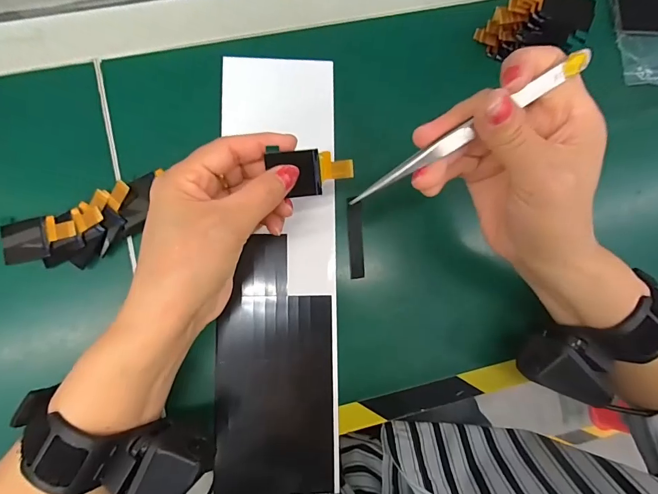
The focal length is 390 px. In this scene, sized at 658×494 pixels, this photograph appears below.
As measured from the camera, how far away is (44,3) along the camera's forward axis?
27.6 centimetres

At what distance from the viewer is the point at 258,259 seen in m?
0.318

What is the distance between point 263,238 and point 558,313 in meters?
0.220

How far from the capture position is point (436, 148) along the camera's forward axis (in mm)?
187

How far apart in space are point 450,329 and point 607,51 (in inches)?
10.82

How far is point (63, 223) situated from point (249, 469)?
0.725 ft

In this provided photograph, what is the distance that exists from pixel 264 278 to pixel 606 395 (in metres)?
0.257

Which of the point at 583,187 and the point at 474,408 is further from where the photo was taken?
the point at 474,408

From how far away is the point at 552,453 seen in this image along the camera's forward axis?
0.288m

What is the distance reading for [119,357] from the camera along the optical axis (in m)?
0.191

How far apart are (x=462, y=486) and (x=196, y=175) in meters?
0.272

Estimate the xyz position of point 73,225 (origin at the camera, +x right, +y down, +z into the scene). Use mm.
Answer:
(-172, -14, 261)

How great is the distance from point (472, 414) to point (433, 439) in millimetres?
188

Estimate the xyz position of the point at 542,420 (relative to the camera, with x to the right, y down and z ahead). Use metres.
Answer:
(0.585, 0.476, 1.064)

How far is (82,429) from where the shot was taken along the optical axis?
19.3cm

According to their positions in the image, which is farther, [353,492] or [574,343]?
[353,492]

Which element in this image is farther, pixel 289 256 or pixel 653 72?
pixel 653 72

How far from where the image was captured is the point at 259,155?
0.741ft

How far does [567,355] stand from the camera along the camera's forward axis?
0.236 m

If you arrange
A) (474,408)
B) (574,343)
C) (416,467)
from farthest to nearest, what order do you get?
(474,408) > (416,467) > (574,343)

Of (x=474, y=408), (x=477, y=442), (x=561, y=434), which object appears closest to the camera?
(x=477, y=442)

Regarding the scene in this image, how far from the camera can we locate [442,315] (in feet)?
1.052

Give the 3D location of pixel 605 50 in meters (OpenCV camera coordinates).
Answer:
(0.239, -0.170, 0.336)
